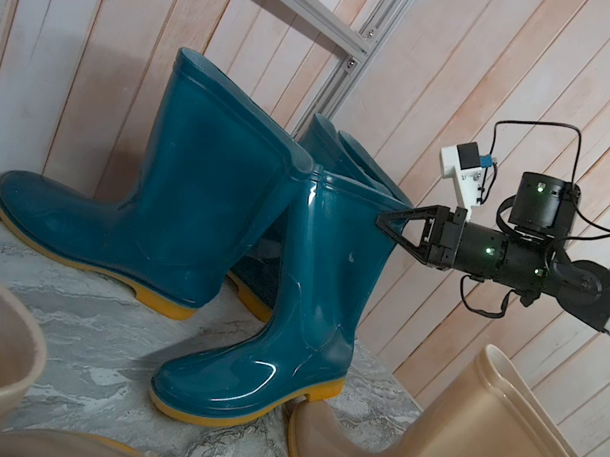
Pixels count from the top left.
Q: Find the distance between the point at x=142, y=208 and the camera. (Unit: cm) Round it.
A: Approximately 50 centimeters.
Q: Give me the range from the camera to the point at x=281, y=379. (Unit: cm) Round it.
A: Approximately 46 centimeters.
Q: Work out how far the point at x=255, y=359 is from the camera's viewpoint. (Unit: cm) Round it.
A: Approximately 45 centimeters.
Q: Could you estimate how far the point at x=163, y=291 is from the camera in cm? Round it.
A: Approximately 51 centimeters.
Q: How far does the point at x=187, y=15 lie from the point of view of this shot in cm? Round it.
A: Approximately 54 centimeters.
